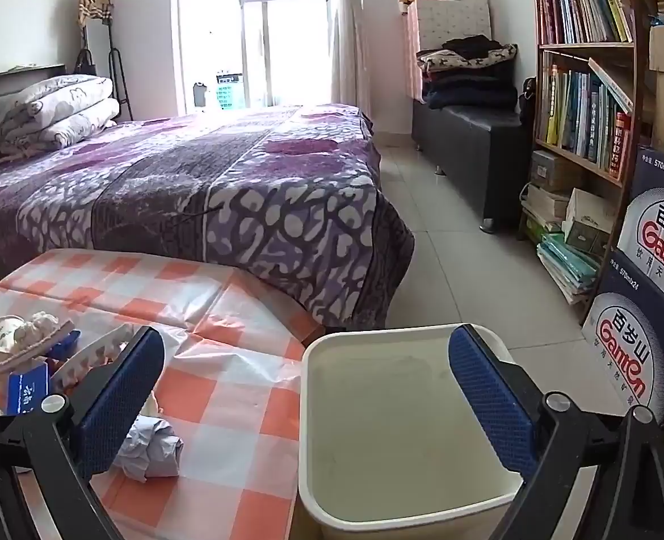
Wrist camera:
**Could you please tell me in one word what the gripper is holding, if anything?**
Nothing

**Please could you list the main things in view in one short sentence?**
In view are a bed, folded bedding, a window, a curtain, a black bench, a bookshelf, cartons, a checked cloth, crumpled paper and a pale bin.

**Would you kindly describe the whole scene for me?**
This is a bedroom with a large bed under a patterned cover, a bright window behind it and a full bookshelf on the right. In the foreground, two dark gripper arms with blue pads reach over a checked cloth and an open container. Some crumpled paper and other small items lie on the cloth at the left.

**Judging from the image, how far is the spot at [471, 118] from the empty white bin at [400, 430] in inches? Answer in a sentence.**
The distance from the spot at [471, 118] to the empty white bin at [400, 430] is 45.0 inches.

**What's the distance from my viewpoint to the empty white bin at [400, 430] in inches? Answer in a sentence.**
In camera coordinates, the empty white bin at [400, 430] has a depth of 18.3 inches.

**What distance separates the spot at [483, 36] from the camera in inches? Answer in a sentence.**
Seen from the camera, the spot at [483, 36] lies at a depth of 59.2 inches.

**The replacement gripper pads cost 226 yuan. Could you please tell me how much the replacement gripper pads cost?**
The replacement gripper pads cost 226 yuan.

